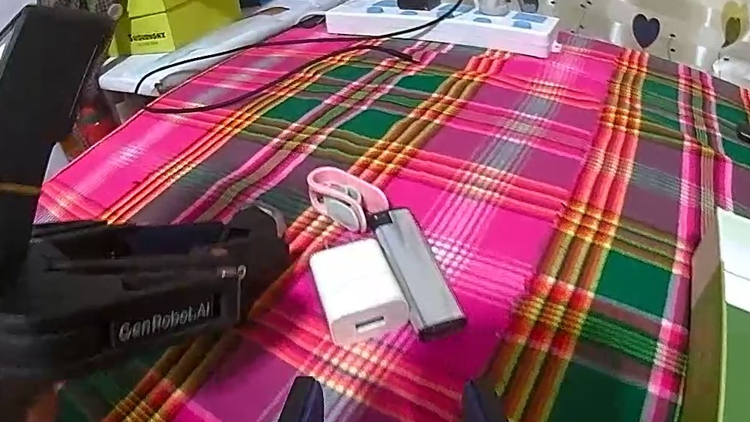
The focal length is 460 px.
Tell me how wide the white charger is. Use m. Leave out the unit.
0.032
